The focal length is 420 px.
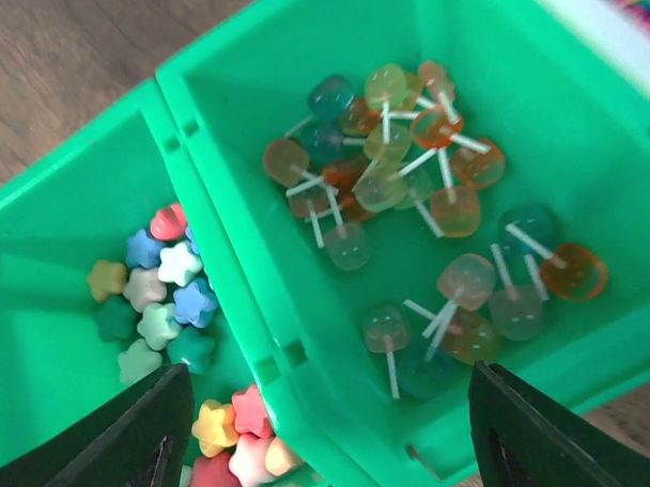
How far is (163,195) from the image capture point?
210 millimetres

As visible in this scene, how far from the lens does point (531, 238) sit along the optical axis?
0.571ft

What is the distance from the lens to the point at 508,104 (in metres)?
0.162

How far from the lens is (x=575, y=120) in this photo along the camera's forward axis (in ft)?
0.440

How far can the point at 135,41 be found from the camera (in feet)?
0.951

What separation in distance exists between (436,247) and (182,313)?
0.126m

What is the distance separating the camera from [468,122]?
0.197 meters

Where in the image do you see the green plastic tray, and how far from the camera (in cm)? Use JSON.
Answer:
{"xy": [230, 283], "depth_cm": 13.1}

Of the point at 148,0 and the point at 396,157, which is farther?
the point at 148,0

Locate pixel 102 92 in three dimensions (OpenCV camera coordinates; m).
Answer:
(-0.155, -0.106, 0.286)

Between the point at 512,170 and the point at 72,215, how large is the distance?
0.670 ft

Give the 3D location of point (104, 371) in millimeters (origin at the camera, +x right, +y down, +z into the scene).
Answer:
(-110, 64, 206)

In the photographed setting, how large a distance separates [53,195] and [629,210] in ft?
0.729

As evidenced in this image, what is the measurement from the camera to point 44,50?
12.48 inches

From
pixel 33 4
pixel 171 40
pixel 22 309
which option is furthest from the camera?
pixel 33 4

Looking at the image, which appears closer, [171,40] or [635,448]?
[635,448]

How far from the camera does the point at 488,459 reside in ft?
0.267

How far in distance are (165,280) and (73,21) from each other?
9.62 inches
